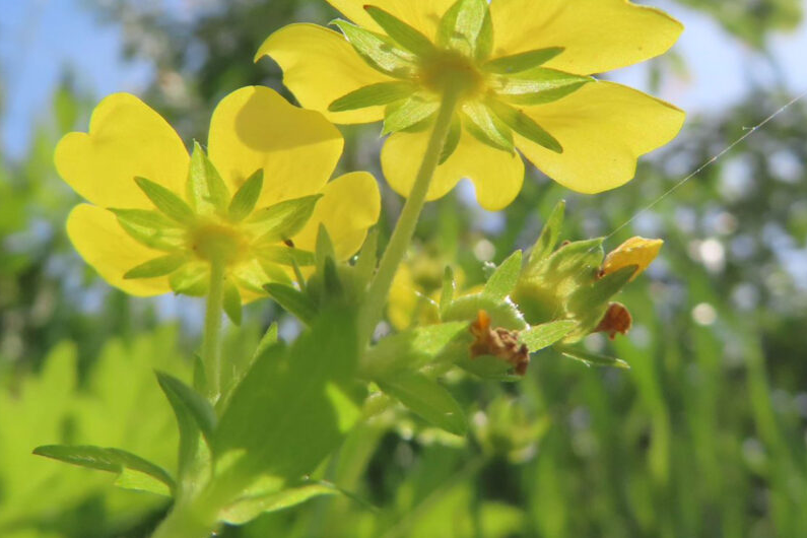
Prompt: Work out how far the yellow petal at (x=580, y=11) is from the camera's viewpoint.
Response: I'd estimate 0.073 meters.

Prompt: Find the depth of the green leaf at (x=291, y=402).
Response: Close to 0.065 meters.

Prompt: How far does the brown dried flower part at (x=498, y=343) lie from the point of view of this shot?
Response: Roughly 0.069 meters.

